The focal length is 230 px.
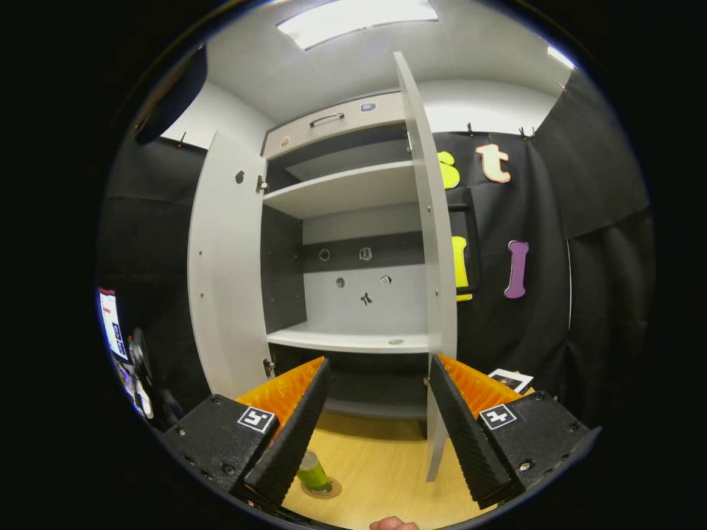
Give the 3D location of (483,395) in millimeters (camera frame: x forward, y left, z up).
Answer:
(78, -65, -74)

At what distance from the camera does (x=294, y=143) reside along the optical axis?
0.60m

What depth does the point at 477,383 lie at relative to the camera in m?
0.09

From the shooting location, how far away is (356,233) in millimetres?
790

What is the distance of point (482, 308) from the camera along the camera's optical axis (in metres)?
0.82

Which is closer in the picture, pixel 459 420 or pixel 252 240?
pixel 459 420

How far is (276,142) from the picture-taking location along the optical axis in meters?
0.64

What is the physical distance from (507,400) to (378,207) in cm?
74.8

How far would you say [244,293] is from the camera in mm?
571

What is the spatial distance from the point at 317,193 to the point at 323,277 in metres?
0.36

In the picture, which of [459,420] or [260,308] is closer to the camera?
[459,420]

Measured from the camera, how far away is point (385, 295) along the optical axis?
73.0cm

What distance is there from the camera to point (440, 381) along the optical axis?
0.11 meters

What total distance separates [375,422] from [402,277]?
0.53 m

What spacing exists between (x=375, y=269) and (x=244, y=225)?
0.46 meters

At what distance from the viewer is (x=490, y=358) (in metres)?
0.78

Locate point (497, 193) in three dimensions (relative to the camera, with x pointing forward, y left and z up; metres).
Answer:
(0.799, -0.638, 0.392)

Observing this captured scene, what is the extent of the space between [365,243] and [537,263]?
0.77 m

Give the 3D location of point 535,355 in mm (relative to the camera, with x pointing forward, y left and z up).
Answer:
(687, -864, -475)

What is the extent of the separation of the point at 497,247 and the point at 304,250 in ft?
2.65

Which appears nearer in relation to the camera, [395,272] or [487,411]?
[487,411]
